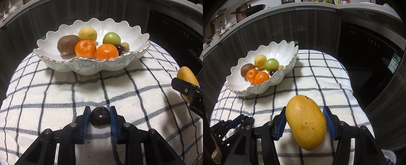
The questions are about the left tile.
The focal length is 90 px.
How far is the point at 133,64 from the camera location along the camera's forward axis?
200mm

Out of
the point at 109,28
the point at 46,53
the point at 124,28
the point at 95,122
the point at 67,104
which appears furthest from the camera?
the point at 109,28

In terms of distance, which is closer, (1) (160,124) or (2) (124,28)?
(1) (160,124)

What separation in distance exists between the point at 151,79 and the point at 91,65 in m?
0.137

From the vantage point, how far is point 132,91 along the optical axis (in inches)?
5.90

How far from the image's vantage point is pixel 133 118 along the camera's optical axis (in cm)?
11.9

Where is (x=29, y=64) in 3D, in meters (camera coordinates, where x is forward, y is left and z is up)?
(0.212, 0.240, 0.062)

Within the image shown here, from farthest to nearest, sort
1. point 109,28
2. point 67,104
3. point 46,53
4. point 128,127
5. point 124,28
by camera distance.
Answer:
point 109,28 → point 124,28 → point 46,53 → point 67,104 → point 128,127

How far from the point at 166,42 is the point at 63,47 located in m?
0.659

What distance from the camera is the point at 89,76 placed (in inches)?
6.76

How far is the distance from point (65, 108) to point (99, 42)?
0.224m

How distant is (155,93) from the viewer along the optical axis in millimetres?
145

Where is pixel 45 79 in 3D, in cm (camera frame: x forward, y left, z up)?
(17.0, 12.8, 0.9)

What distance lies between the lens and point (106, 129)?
0.355ft

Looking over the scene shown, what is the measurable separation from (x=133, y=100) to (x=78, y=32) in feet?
0.724

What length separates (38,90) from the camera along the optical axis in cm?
14.9

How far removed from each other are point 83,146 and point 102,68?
0.116 m

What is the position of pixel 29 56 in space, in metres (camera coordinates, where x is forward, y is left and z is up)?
(0.247, 0.284, 0.106)

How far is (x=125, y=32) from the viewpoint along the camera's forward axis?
24.3 cm

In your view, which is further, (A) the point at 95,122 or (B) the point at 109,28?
(B) the point at 109,28

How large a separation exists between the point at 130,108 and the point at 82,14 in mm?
714

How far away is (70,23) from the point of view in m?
0.549

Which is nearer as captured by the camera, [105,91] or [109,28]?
[105,91]
